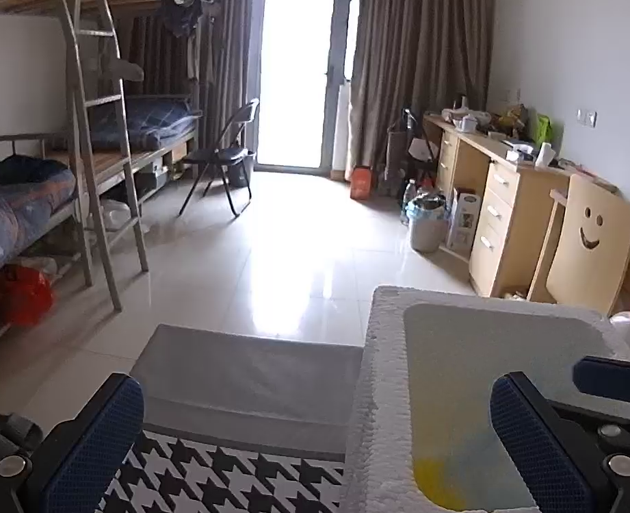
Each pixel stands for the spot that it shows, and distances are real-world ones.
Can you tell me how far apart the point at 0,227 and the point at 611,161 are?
2375mm

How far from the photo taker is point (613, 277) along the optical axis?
89.5cm

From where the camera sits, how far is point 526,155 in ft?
5.27

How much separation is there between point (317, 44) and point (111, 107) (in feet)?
5.84

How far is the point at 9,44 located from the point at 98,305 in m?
1.79

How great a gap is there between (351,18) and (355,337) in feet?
9.03

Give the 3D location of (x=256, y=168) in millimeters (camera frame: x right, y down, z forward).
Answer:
(-520, -789, 3701)

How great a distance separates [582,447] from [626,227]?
105.7 cm

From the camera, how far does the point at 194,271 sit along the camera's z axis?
79.27 inches

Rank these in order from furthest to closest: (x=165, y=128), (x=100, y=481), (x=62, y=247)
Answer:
1. (x=165, y=128)
2. (x=62, y=247)
3. (x=100, y=481)

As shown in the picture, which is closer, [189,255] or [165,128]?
[189,255]

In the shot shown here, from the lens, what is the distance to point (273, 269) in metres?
2.10

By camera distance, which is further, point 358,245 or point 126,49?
point 126,49

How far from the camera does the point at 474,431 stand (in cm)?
25.8

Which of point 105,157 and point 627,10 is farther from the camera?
point 105,157

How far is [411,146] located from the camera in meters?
2.90

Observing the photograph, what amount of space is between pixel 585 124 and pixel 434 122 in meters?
1.21

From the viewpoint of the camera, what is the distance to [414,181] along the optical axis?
9.056ft

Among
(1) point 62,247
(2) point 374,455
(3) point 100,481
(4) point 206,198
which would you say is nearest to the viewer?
(3) point 100,481

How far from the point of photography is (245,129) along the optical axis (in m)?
3.35

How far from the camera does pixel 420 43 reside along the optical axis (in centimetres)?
306.0

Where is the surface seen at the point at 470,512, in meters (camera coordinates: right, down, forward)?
(0.053, 0.088, 0.118)

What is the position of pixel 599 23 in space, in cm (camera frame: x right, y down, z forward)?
(144.9, -118.0, 153.7)
